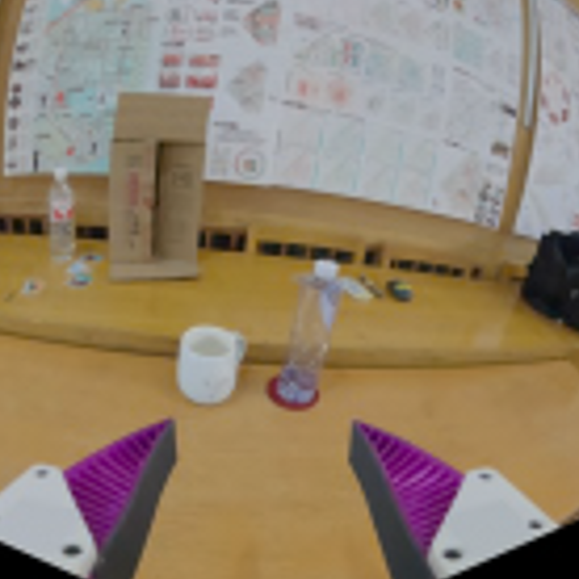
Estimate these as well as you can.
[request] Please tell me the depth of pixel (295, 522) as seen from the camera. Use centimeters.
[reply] It's about 37.9 cm away.
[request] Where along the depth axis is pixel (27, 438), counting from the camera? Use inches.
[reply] About 14.8 in from the camera.
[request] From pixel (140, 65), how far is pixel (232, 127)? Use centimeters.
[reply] 32.4 cm
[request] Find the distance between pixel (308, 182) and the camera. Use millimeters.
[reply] It's about 1009 mm away.
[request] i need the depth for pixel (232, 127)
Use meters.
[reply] Roughly 0.912 m from the viewpoint.
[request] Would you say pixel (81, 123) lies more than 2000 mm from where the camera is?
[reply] no
